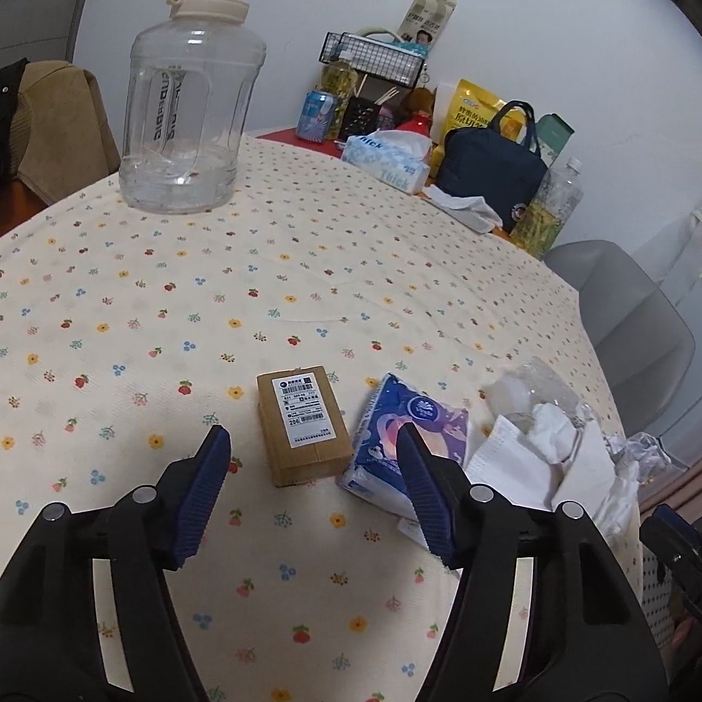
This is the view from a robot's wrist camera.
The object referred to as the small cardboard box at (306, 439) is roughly 1.9 inches long.
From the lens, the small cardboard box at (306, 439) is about 5.1 inches away.
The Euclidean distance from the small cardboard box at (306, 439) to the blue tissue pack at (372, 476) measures 1.4 inches.
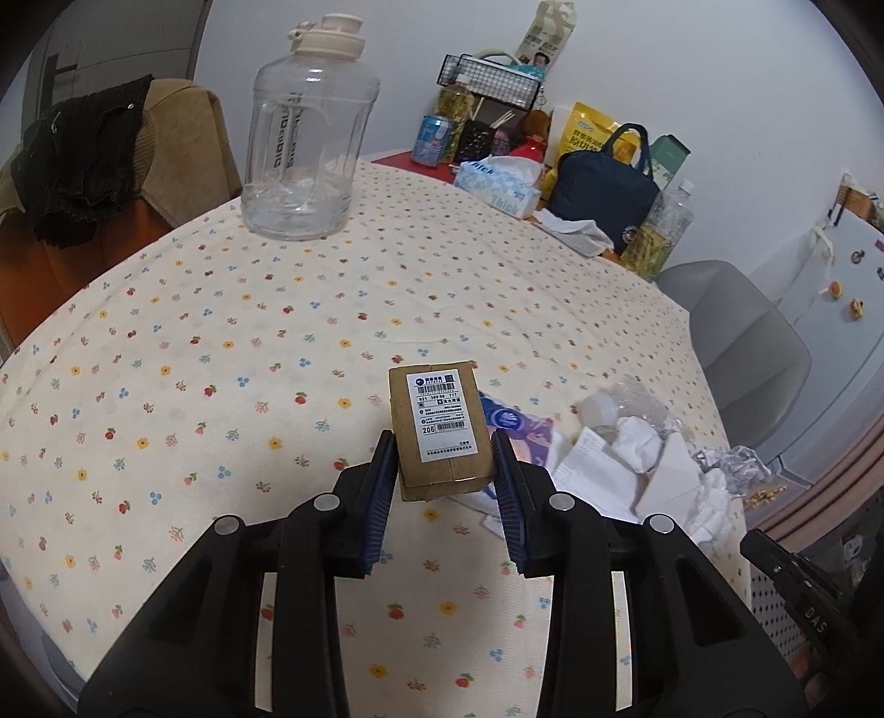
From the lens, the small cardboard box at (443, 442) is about 4.4 inches away.
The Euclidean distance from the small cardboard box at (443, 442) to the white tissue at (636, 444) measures 5.9 inches.
